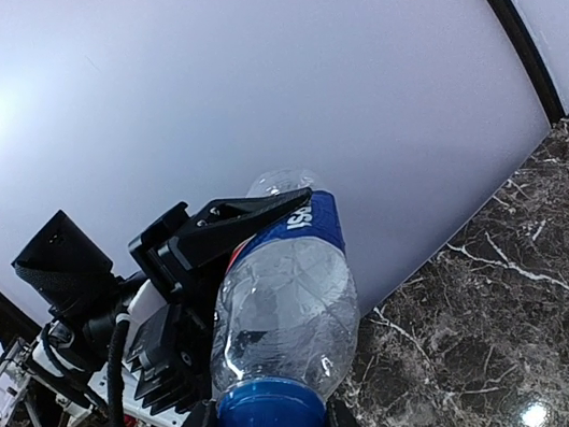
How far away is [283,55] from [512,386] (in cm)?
51.2

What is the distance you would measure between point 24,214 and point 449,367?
0.656 m

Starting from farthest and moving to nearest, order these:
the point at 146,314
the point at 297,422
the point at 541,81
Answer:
1. the point at 541,81
2. the point at 146,314
3. the point at 297,422

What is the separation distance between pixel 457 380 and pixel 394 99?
16.09 inches

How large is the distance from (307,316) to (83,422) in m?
1.304

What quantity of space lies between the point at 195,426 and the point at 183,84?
18.93 inches

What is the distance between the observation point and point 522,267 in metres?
0.425

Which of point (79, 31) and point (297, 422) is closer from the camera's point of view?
point (297, 422)

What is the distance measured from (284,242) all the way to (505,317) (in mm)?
386

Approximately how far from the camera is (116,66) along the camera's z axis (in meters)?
0.452

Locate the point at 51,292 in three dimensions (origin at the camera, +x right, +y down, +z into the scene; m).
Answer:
(-0.171, 0.056, 0.229)

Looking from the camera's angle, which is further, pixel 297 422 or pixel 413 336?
pixel 413 336

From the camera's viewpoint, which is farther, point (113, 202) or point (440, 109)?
point (440, 109)

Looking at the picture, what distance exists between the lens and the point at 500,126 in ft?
1.915

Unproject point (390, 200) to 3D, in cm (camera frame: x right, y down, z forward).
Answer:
(17.4, -2.2, 58.6)

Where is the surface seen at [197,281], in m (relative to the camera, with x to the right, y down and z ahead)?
(-0.049, 0.038, 0.200)

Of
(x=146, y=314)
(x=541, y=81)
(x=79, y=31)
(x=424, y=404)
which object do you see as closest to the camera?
(x=146, y=314)

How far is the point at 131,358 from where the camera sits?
137 millimetres

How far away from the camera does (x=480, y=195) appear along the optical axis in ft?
2.013

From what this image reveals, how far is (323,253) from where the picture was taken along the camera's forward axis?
14.8 cm

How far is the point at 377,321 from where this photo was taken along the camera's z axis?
560 mm

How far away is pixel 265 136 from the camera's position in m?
0.522

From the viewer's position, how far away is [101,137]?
47.8 centimetres
